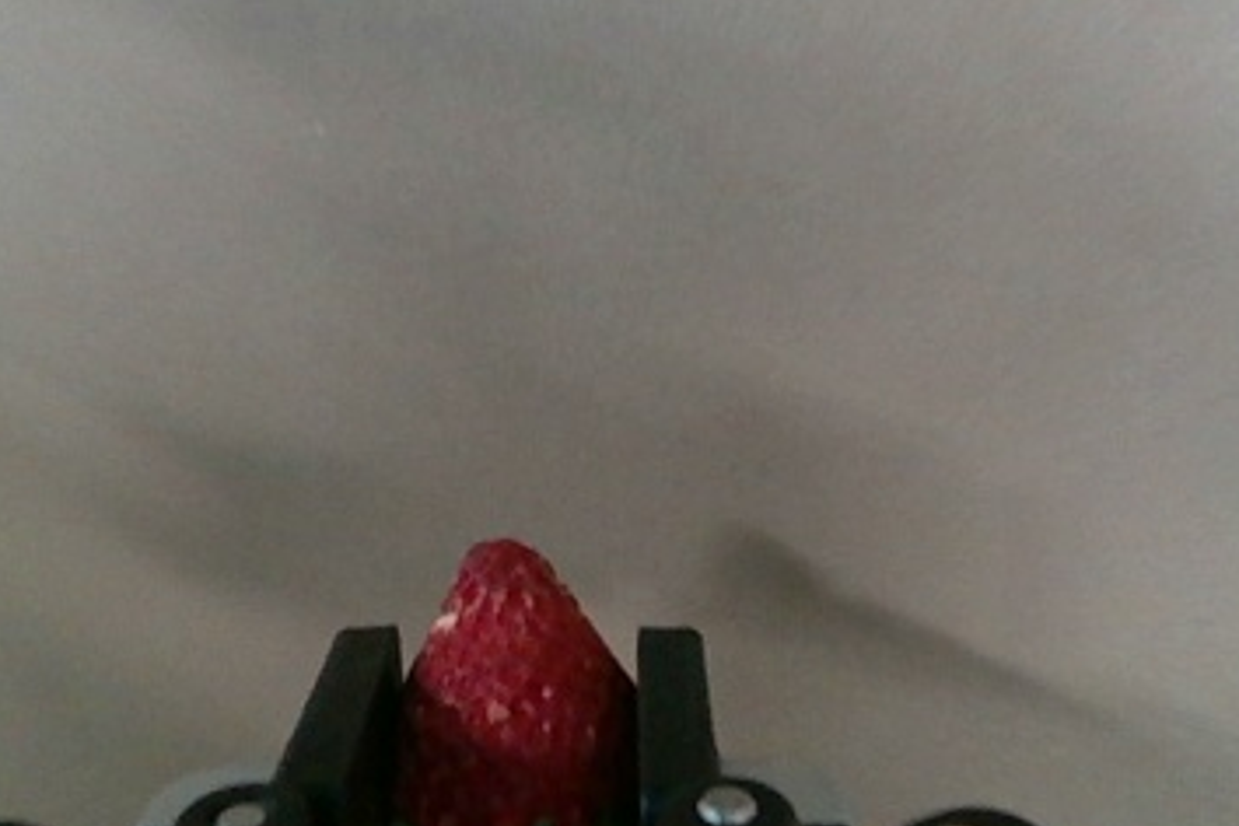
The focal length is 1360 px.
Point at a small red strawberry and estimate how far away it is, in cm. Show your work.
Position in the image: (516, 712)
Edges: (400, 724), (635, 724)
Span in the image = 635 − 400 = 235 px
Real span ≈ 2.4 cm
Depth = focal length × real span / span in the image = 1360 × 2.4 / 235 = 13.9 cm
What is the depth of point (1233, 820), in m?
0.170
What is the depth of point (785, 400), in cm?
18.2
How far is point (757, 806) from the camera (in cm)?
11.7
